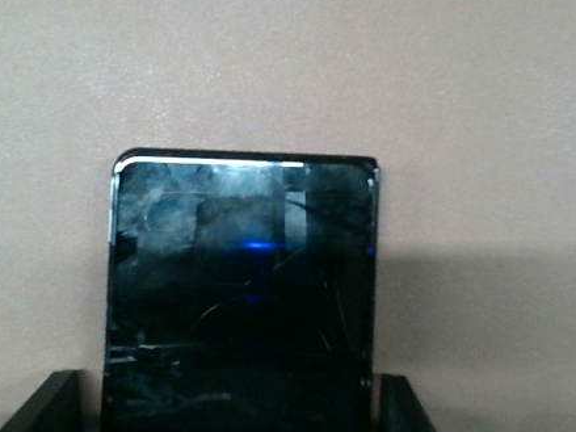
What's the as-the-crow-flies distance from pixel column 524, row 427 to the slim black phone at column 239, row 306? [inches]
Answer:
3.6 inches
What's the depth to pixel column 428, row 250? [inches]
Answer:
5.8 inches
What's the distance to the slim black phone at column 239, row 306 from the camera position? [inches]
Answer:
5.3 inches
